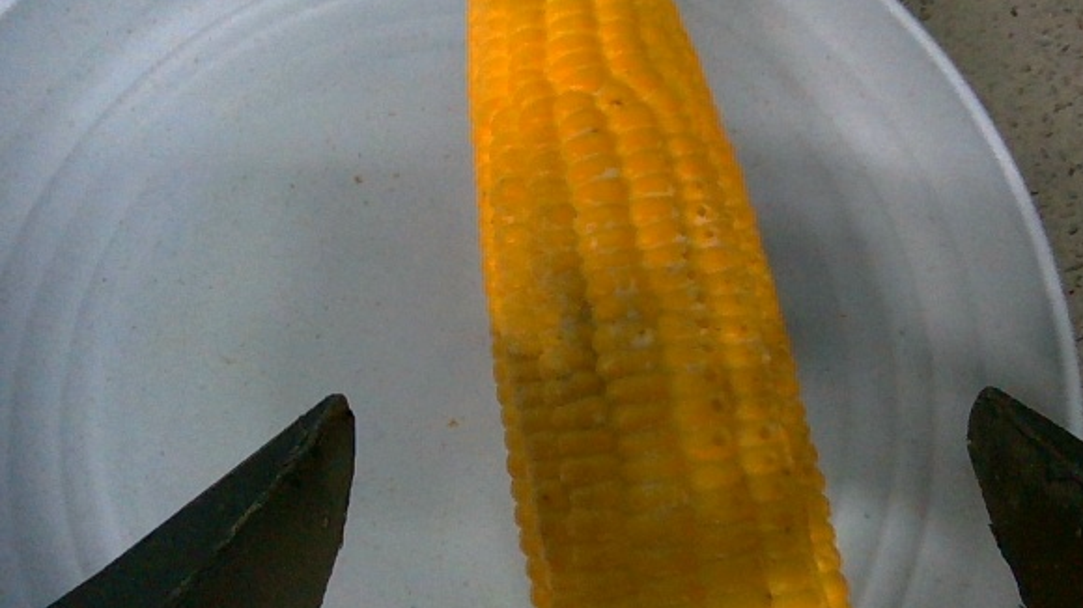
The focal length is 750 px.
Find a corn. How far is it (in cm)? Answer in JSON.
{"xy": [669, 487], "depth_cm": 10.0}
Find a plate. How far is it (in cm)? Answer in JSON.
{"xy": [238, 226], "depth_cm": 15.6}
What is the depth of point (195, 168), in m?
0.16
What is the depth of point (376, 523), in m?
0.14
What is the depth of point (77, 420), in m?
0.15
